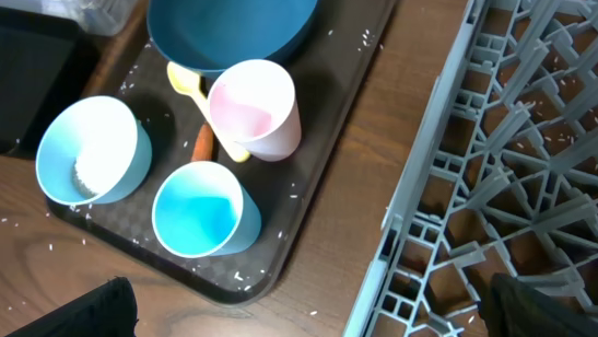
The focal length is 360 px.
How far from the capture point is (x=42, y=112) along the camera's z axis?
1.354 feet

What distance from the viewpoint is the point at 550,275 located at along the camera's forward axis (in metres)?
0.269

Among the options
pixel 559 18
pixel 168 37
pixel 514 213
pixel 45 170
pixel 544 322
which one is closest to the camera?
pixel 544 322

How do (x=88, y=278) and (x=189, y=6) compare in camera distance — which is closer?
(x=88, y=278)

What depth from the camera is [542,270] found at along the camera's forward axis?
28.5 cm

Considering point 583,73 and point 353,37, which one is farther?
point 353,37

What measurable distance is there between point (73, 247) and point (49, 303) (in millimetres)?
61

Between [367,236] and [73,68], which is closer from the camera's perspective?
[367,236]

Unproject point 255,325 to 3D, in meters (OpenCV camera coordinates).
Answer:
(-0.040, 0.145, 0.324)

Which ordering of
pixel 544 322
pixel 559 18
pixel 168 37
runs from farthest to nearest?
pixel 168 37, pixel 559 18, pixel 544 322

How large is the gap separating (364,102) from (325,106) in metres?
0.041

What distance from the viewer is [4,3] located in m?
0.472

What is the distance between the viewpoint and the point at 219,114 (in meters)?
0.314

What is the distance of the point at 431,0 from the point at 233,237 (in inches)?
13.15

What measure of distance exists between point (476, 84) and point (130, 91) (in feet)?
1.281

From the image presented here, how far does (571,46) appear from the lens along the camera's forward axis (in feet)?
1.065

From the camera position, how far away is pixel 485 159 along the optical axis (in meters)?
0.312

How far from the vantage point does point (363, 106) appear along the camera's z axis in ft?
1.219

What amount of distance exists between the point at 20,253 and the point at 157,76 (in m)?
0.257

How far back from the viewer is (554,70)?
1.089 ft

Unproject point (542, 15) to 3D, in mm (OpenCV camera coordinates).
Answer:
(201, -126, 291)

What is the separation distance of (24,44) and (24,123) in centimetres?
13.2

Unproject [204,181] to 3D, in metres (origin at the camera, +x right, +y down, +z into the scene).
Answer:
(-0.081, 0.011, 0.307)
